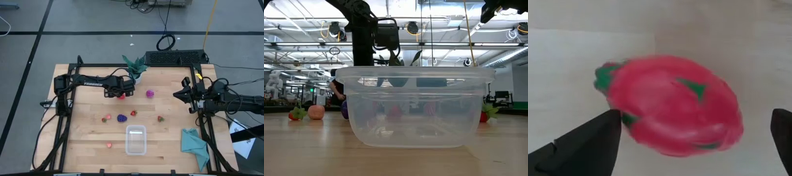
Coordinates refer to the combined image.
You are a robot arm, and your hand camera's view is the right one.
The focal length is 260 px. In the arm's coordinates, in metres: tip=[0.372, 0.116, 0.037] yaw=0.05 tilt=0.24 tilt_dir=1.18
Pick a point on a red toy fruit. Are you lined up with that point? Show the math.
Red toy fruit: pixel (672, 105)
Where the gripper would land: (698, 122)
Offset right in the image: about -0.012 m
Offset up in the image: about 0.008 m
Image right, in the arm's axes = (cos(yaw), sin(yaw)) = (cos(0.05), sin(0.05)) = (0.999, 0.050)
Image up, in the arm's axes = (-sin(yaw), cos(yaw)) = (-0.050, 0.999)
Move = offset right * image right + offset up * image up = -0.012 * (0.999, 0.050) + 0.008 * (-0.050, 0.999) = (-0.012, 0.007) m
Goal = tip + move = (0.372, 0.116) + (-0.012, 0.007) = (0.360, 0.123) m
Length of the move = sqrt((-0.012)^2 + 0.007^2) = 0.014 m
Lined up (within 0.02 m)? 0.014 < 0.02, so yes
